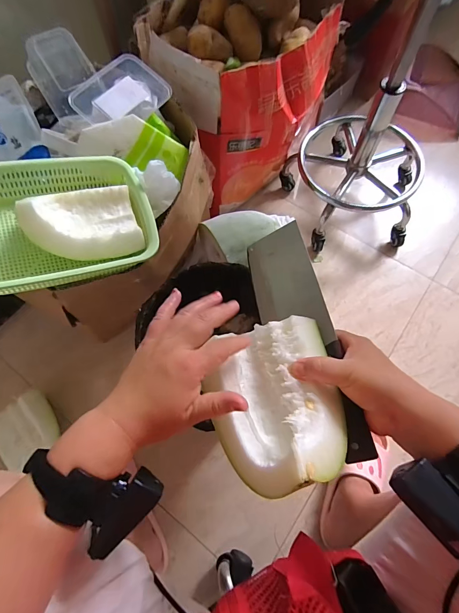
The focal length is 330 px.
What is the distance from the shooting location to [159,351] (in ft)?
1.01

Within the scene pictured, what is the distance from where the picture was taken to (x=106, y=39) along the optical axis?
776 millimetres

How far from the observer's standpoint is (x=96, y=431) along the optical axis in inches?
10.66

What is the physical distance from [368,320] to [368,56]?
32.31 inches

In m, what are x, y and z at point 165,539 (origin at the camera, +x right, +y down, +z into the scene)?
(-0.124, 0.456, 0.636)

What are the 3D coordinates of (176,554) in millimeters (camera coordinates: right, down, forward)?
(-103, 477, 625)

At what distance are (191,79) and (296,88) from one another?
23.0 centimetres

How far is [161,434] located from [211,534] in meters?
0.49

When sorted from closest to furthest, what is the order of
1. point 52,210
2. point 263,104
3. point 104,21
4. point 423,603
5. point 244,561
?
point 423,603 → point 52,210 → point 244,561 → point 263,104 → point 104,21

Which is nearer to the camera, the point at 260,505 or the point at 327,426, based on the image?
the point at 327,426

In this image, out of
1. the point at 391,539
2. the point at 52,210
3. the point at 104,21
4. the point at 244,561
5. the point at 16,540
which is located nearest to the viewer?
the point at 16,540

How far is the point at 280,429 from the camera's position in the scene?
1.063 ft

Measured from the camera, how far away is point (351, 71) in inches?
40.15

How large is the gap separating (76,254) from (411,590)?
0.58 m

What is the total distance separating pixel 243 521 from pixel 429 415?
0.52m

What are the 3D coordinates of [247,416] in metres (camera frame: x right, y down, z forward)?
(0.018, 0.111, 0.329)

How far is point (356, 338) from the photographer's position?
0.35m

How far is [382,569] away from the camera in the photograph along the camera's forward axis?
0.35 m

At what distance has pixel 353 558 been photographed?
0.33 m

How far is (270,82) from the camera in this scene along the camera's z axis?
0.64 m

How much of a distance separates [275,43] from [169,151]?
15.39 inches

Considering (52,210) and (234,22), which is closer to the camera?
(52,210)
